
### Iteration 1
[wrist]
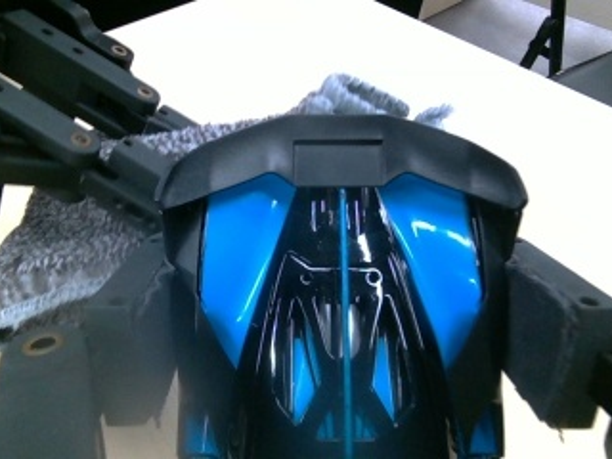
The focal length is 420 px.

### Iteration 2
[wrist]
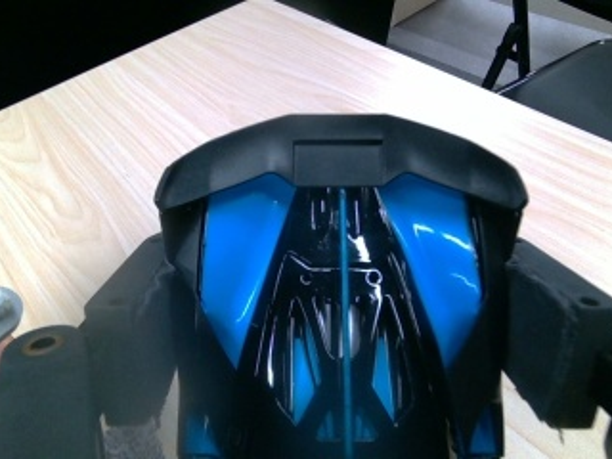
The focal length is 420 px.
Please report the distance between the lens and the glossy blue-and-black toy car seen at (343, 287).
About 0.075 meters from the camera.
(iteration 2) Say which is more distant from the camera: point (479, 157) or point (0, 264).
My answer is point (0, 264).
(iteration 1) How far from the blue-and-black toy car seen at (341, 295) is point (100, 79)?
It's about 0.104 meters.
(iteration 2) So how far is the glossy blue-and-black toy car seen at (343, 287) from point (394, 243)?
About 0.012 meters.
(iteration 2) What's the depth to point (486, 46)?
Roughly 1.657 meters from the viewpoint.
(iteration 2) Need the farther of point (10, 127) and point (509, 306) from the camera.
Point (10, 127) lies farther out.
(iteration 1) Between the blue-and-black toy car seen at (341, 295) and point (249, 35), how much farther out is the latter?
About 0.362 meters.
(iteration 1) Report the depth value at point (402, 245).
It's 0.073 meters away.
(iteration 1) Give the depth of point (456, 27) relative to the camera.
Point (456, 27) sits about 1.750 meters away.
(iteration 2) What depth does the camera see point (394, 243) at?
I'd say 0.074 meters.
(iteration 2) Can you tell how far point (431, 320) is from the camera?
I'd estimate 0.074 meters.
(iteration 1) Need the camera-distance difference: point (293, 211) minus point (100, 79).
My estimate is -0.050 meters.
